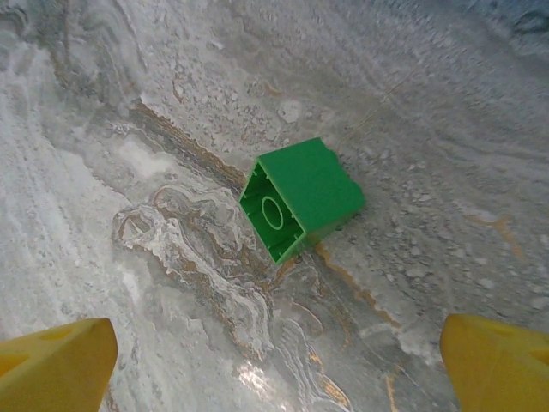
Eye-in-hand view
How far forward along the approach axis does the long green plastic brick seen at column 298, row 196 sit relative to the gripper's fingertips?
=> approximately 1.3 inches
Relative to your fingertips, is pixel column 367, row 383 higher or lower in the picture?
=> lower
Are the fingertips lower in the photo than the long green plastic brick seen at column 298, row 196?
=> yes
